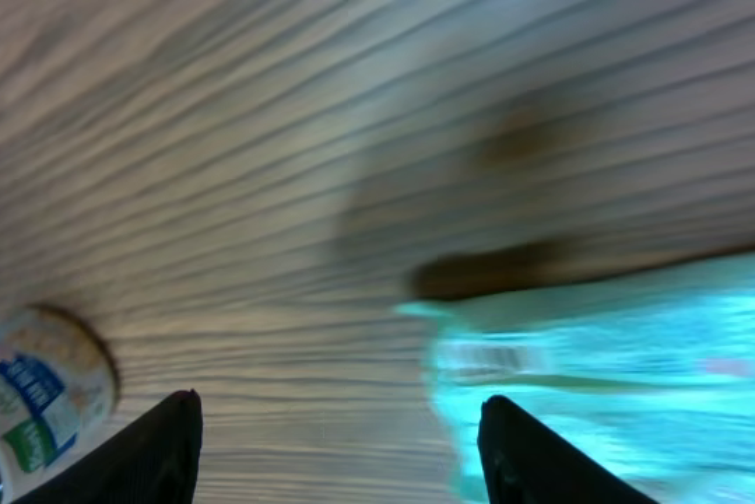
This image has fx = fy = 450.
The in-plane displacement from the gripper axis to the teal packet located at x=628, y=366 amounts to 93 mm right and 25 mm down.
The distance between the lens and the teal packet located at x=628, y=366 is 147 mm.
